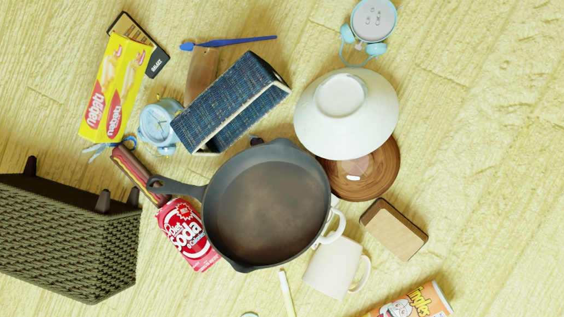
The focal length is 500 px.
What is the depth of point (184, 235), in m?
0.929
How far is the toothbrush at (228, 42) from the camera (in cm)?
93.1
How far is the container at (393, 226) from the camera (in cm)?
86.6
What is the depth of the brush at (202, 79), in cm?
93.9
